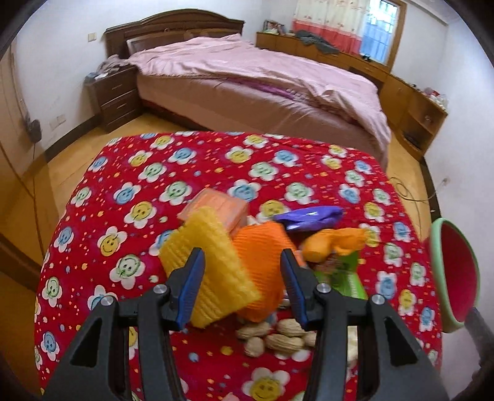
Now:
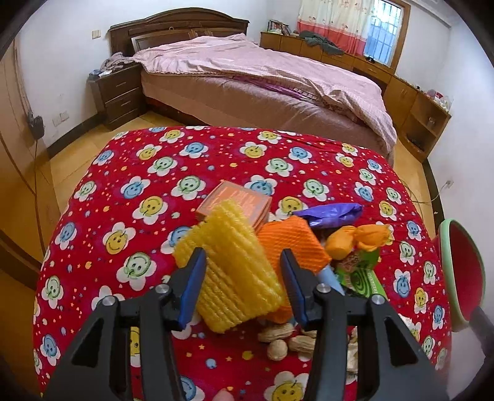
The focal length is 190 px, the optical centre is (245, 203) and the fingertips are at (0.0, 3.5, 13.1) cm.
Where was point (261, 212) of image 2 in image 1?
[236, 217]
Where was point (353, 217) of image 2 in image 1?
[334, 219]
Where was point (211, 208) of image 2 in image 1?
[190, 214]
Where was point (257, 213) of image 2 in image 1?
[233, 218]
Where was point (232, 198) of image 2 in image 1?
[210, 204]
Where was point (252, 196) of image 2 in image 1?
[229, 202]
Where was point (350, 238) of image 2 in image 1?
[327, 241]
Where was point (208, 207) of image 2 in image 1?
[188, 213]
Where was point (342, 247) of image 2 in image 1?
[317, 251]
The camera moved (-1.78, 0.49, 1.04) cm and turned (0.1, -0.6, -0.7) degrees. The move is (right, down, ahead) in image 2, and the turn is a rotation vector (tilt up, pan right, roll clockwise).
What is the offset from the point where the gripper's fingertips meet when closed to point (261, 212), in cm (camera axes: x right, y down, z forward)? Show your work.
In image 1: (236, 217)
Lens distortion: small
Corrected for the turn = (236, 217) rotated by (-0.1, 0.6, 0.7) degrees = (238, 217)
Parallax in x = 238 - 261 = -23 px
Pixels from centre = 238 - 245 = -7 px
Depth = (focal length * move right - pixels from centre * move ahead) / parallax = (190 * (-1.78) - (-7) * 1.04) / (-23) = (-338.2 - (-7.28)) / (-23) = -330.92 / (-23) = 14.4 cm
Right of the camera = (x - centre x) * depth / focal length = (261 - 245) * 14.4 / 190 = 1.2 cm
Down from the camera = (y - centre y) * depth / focal length = (212 - 203) * 14.4 / 190 = 0.7 cm
Offset = (right, down, depth) - fingertips = (1.2, 0.7, 14.4) - (0.0, 3.5, 13.1) = (1.2, -2.8, 1.3) cm
Between the fingers? no
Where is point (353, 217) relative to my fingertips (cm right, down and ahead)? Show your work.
In image 1: (334, 219)
Lens distortion: too large to triangulate
Estimated depth ~ 18.4 cm
Right of the camera ~ 11.8 cm
Down from the camera ~ 1.4 cm
Offset = (right, down, depth) - fingertips = (11.8, 1.4, 18.4) - (0.0, 3.5, 13.1) = (11.8, -2.1, 5.3) cm
Between the fingers? no
